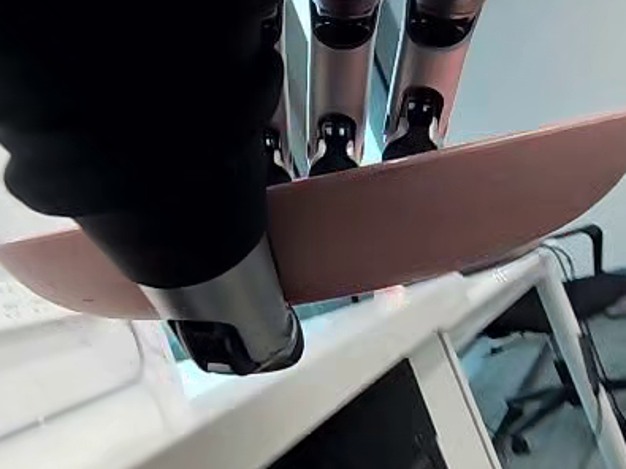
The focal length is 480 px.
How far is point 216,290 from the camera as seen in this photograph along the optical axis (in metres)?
0.074

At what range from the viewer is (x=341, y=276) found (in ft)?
0.281

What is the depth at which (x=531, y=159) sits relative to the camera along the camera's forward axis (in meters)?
0.095

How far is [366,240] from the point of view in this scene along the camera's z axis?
0.084 meters

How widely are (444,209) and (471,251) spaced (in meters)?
0.011

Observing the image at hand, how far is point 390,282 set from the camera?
0.088 meters

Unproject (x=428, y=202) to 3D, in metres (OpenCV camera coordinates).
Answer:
(0.019, -0.005, 0.083)

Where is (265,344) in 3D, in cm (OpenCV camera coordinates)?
(-0.9, 2.2, 9.2)

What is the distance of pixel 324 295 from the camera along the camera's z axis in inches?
3.46

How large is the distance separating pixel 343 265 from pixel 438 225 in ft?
0.058

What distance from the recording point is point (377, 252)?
8.5 centimetres

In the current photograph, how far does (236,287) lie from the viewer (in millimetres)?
78

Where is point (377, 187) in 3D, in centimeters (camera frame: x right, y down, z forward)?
(1.1, -0.8, 8.1)

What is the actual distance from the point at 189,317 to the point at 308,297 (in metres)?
0.022

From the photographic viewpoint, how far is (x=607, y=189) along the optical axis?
0.333 feet

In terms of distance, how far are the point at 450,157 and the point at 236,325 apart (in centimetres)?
4.6

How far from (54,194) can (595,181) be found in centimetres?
9.6
